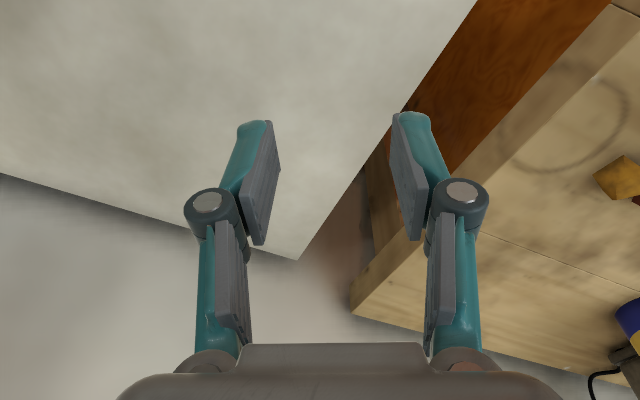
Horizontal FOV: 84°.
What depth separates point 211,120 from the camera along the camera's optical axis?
0.349 metres

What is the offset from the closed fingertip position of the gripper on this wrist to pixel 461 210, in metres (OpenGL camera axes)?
(0.032, -0.017, 0.041)

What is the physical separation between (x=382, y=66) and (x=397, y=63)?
1.3cm

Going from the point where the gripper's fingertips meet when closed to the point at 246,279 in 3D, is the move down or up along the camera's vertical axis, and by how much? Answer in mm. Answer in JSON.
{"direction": "down", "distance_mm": 38}

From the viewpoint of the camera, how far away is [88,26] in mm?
292

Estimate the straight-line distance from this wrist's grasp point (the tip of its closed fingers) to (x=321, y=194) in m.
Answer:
0.277

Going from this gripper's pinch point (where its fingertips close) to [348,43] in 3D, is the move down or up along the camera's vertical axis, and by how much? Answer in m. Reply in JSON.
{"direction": "up", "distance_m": 0.116}

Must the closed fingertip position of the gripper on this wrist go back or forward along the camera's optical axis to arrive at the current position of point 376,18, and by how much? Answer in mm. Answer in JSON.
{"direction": "forward", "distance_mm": 149}

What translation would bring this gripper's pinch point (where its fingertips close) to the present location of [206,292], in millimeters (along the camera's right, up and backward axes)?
(-31, -36, 53)

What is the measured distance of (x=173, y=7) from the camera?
0.282m

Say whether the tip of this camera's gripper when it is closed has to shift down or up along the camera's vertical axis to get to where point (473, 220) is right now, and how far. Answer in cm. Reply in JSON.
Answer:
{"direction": "down", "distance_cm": 2.0}

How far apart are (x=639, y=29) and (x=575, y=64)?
4.1 centimetres

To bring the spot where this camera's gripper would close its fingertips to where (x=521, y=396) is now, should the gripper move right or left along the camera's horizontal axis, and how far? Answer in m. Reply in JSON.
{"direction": "right", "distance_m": 0.023}

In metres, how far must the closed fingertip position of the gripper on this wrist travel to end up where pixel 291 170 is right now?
0.257

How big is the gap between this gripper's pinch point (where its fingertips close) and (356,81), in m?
0.208

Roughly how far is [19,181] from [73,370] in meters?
0.240

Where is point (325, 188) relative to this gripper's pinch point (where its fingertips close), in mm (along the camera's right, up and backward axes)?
(1, -1, -271)

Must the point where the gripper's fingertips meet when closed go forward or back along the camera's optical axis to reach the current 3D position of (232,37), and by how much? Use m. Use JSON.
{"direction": "forward", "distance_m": 0.161}

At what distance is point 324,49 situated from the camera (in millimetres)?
302

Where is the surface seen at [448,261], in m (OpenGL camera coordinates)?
(0.030, -0.014, -0.084)
